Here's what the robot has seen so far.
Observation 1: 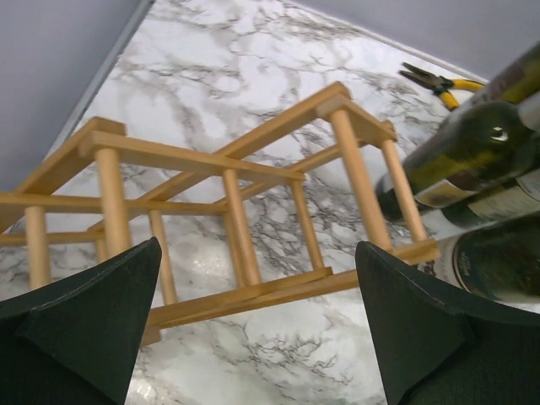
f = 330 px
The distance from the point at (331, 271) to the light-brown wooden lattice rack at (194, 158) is eighteen centimetres.
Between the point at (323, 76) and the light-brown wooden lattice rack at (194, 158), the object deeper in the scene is the point at (323, 76).
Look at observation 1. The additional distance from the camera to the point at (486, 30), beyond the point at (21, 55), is thirteen centimetres.
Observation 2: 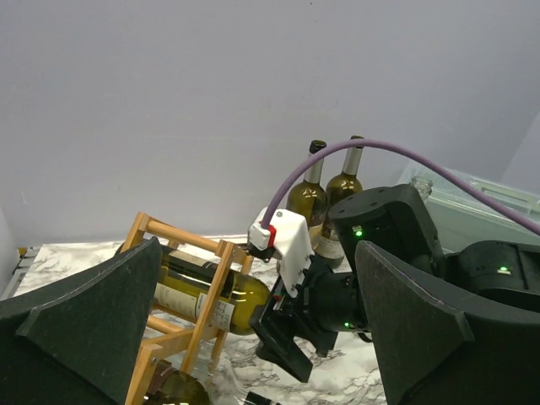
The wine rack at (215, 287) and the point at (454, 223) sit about forty-nine centimetres from each other.
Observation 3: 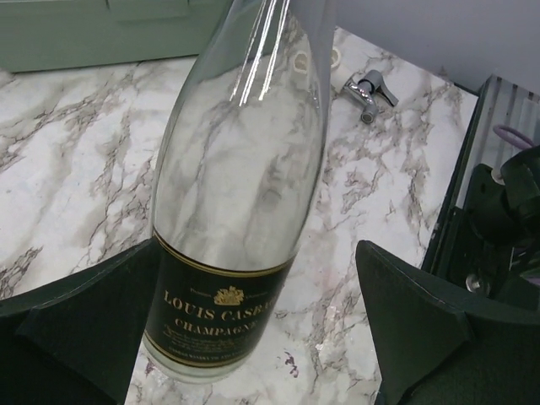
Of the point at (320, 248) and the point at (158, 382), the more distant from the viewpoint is the point at (320, 248).
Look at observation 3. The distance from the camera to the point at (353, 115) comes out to fifty centimetres.
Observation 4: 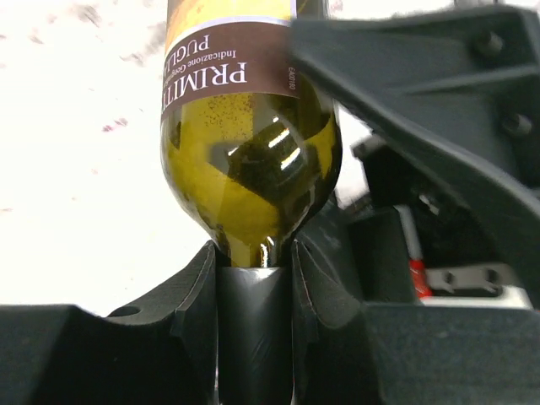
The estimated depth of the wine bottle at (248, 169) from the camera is ten centimetres.
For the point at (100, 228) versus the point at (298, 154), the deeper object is the point at (100, 228).
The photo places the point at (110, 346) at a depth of three centimetres.
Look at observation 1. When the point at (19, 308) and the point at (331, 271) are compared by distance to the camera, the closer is the point at (19, 308).
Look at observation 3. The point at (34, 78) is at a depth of forty-four centimetres.
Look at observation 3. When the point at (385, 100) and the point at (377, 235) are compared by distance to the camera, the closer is the point at (377, 235).
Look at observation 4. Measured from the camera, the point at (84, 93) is twenty-nine centimetres away.
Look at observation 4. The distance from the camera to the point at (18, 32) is twenty-six centimetres.
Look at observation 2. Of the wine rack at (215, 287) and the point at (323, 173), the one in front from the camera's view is the wine rack at (215, 287).
